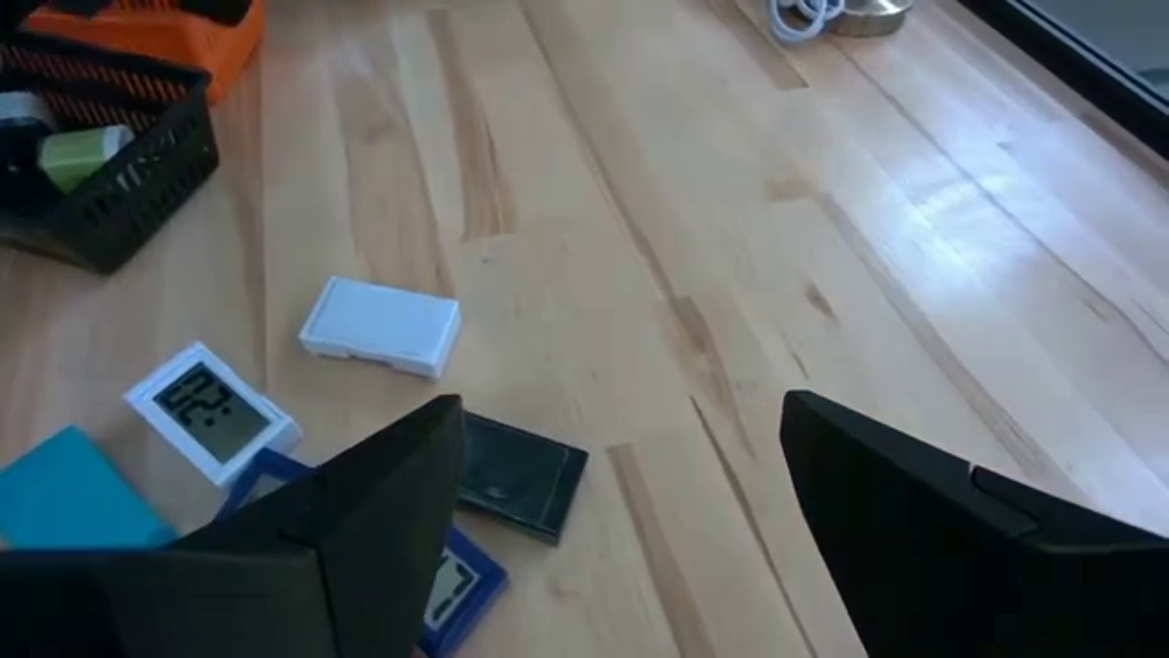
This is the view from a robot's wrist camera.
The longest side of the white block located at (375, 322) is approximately 64mm.
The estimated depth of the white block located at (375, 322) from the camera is 260mm.
